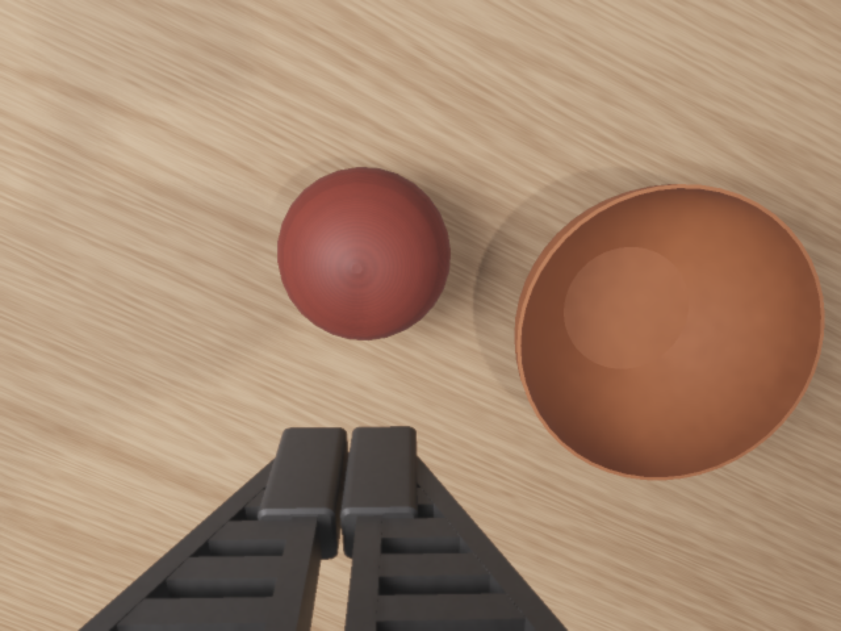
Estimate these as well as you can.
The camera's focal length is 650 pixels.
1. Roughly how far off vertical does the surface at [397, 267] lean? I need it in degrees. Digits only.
67
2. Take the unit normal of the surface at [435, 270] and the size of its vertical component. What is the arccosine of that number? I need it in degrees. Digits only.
57
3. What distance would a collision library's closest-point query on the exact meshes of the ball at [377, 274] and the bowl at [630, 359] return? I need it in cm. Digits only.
3
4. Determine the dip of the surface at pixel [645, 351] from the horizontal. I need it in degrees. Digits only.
0
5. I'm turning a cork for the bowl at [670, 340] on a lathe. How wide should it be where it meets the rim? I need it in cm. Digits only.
11
